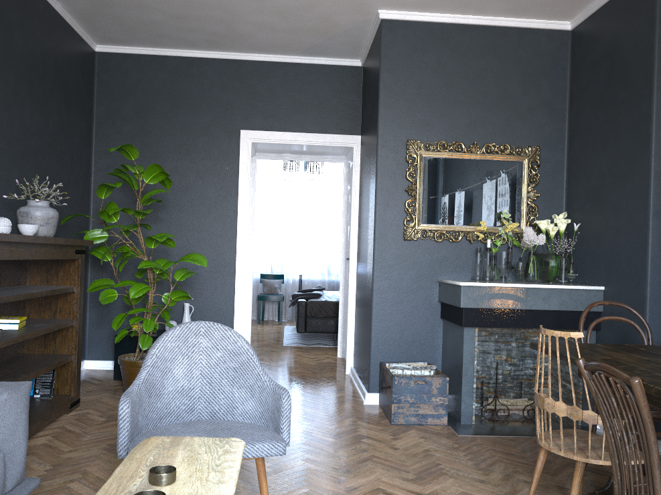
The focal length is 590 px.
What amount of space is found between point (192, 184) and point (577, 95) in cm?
339

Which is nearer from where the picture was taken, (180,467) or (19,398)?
(180,467)

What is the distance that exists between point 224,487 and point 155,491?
17 cm

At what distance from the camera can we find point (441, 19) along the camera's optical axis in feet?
15.1

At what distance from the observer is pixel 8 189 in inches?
154

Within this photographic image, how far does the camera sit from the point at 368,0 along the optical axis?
14.4 feet

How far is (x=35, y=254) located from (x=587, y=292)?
349 centimetres

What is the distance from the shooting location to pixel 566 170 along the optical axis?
4660mm

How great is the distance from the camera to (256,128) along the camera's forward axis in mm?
5631

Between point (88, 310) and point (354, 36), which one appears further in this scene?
point (88, 310)

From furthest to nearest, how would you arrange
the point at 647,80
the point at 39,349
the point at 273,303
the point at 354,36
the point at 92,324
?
1. the point at 273,303
2. the point at 92,324
3. the point at 354,36
4. the point at 39,349
5. the point at 647,80

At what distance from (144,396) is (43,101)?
9.97 feet

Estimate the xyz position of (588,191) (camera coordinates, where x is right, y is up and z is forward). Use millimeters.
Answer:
(1865, 404, 4307)

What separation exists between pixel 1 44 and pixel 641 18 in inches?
158

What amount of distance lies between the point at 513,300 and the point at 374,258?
3.57 ft

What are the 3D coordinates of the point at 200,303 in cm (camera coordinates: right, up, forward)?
(-122, -53, 557)

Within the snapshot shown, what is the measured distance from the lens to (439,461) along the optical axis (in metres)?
3.26

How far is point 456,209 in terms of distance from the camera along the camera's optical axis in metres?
4.57

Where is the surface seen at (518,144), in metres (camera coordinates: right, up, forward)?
(1.46, 0.80, 4.64)

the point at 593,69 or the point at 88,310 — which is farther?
the point at 88,310

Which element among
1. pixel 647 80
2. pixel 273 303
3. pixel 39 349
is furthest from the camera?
pixel 273 303

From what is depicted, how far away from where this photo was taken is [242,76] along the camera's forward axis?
563cm

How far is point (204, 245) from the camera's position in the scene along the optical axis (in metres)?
5.58
